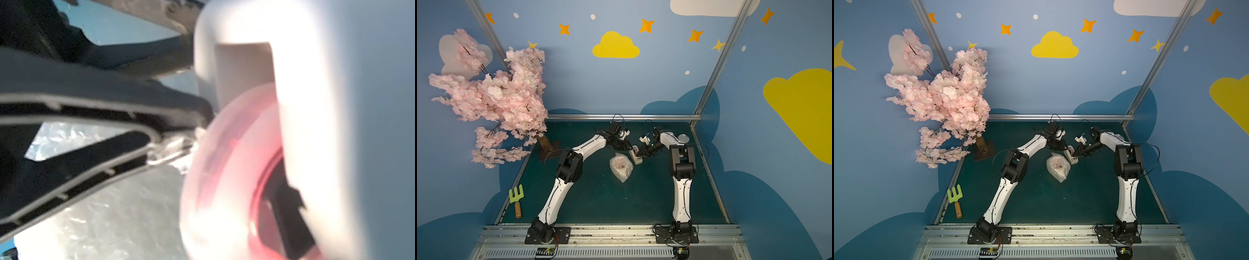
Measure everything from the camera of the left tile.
Query: Need the closer of the point at (397, 179) and the point at (1, 197) to the camera.
A: the point at (1, 197)
B: the point at (397, 179)
Result: B
Query: I need to know which is nearer the camera, the point at (194, 116) or the point at (372, 154).
A: the point at (194, 116)
B: the point at (372, 154)
Result: B
Query: Give the depth of the point at (320, 234) relative to the camera.
A: 3 cm
B: 7 cm
Result: B
Query: Say the depth of the point at (294, 157).
A: 7 cm
B: 3 cm
Result: A
Query: Depth reading at the point at (304, 202)?
A: 2 cm
B: 7 cm
C: 1 cm
D: 4 cm
Result: B
